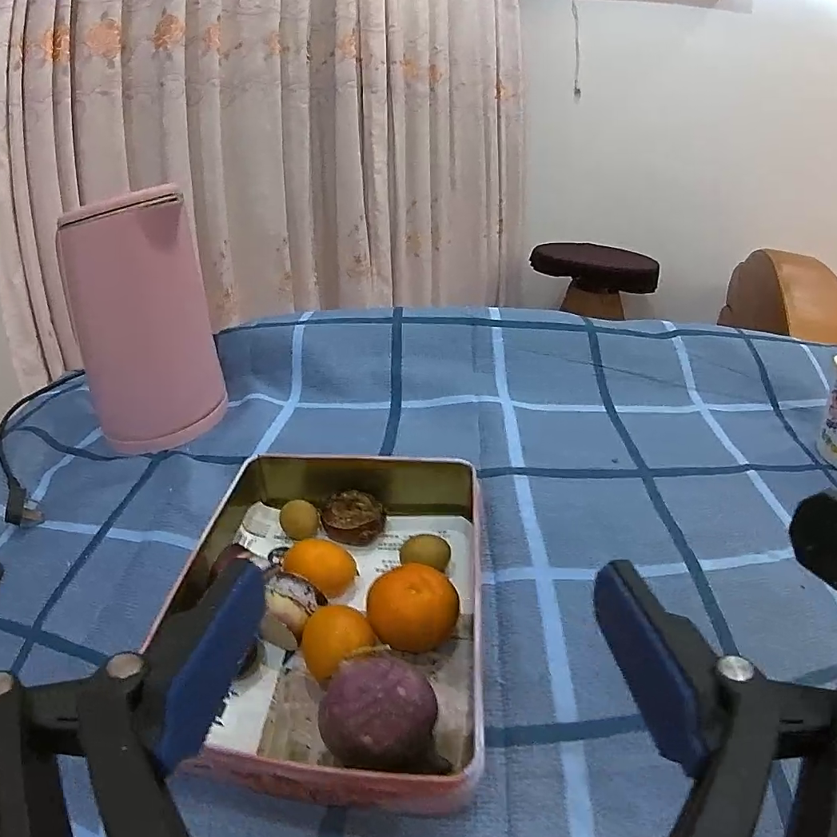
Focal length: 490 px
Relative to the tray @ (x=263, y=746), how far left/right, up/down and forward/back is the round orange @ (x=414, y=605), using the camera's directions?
right by 6.9 cm / up by 6.2 cm / forward by 3.9 cm
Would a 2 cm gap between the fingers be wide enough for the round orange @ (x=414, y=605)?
no
